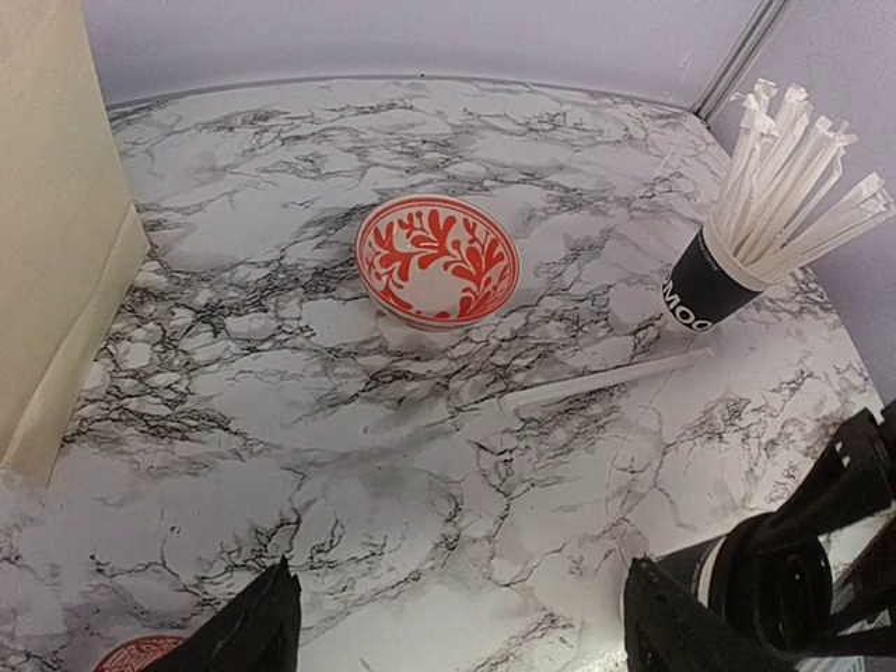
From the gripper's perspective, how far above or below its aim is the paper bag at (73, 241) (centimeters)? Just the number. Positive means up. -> +5.4
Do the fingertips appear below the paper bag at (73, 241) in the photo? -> yes
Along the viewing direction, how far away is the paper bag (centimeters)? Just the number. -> 21.9
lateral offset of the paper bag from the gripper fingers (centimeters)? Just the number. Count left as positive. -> +23.6
